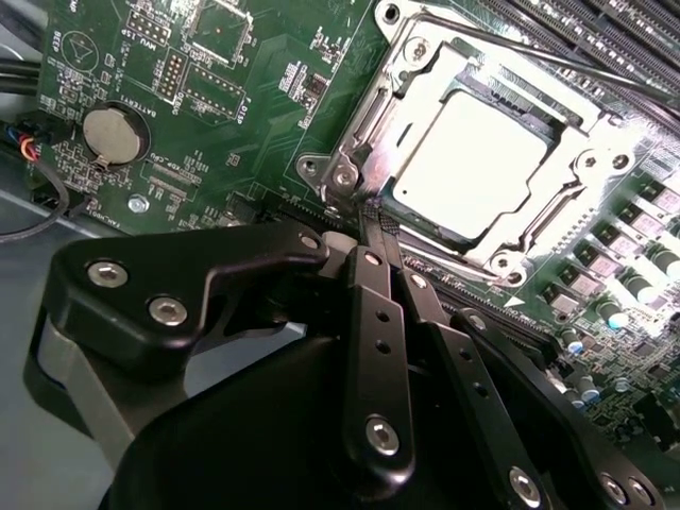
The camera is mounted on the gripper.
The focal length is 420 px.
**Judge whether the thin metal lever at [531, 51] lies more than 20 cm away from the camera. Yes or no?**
No

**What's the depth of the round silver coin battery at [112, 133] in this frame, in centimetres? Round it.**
Approximately 15 cm

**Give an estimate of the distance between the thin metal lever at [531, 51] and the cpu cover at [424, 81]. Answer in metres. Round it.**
Approximately 0.03 m

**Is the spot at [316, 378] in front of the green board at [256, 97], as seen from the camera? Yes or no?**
Yes

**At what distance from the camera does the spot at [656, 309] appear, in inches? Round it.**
Approximately 7 in

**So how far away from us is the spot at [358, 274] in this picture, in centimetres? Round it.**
Approximately 11 cm

